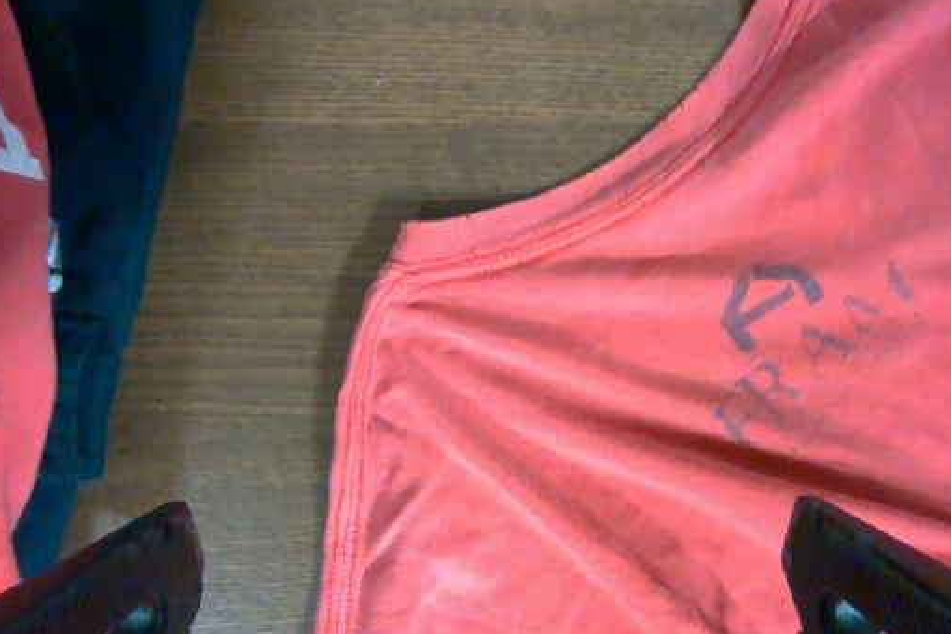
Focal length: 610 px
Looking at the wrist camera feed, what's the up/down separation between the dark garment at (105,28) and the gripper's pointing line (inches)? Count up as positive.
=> 2.8
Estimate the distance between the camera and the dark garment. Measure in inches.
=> 6.7
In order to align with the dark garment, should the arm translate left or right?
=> left
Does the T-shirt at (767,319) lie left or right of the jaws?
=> right
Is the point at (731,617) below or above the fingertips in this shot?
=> below
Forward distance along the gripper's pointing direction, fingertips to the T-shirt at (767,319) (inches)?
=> 5.5
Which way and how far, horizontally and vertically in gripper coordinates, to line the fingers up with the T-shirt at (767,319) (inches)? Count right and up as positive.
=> [4.1, -1.2]
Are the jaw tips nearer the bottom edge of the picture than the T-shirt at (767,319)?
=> yes
